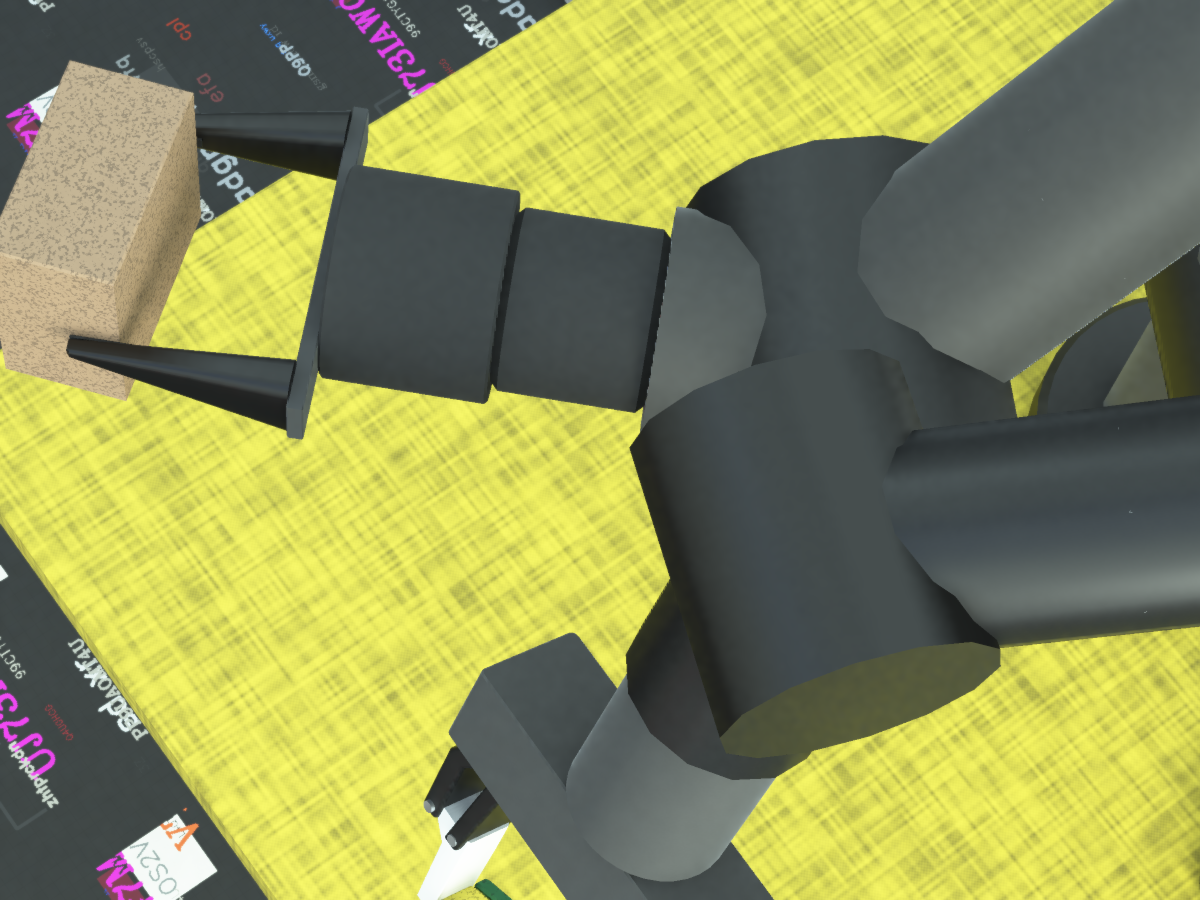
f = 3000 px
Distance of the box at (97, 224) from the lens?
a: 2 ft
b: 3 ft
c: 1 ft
b
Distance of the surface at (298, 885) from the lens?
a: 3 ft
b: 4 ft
b
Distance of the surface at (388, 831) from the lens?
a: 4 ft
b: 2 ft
a
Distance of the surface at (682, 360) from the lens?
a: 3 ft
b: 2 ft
a
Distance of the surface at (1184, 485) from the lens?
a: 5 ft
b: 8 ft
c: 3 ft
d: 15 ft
c
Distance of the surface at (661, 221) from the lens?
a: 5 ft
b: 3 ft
a
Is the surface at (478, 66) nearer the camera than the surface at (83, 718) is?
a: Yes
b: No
a
